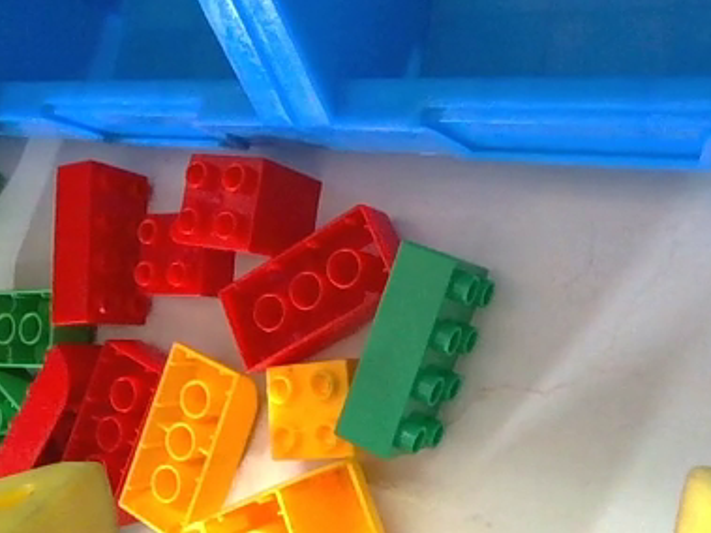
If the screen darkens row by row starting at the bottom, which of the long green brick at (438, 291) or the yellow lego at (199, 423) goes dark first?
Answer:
the yellow lego
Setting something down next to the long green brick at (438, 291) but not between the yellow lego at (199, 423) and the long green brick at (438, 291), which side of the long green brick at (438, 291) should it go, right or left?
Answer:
right
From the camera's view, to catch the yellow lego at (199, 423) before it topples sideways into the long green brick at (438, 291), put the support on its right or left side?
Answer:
right
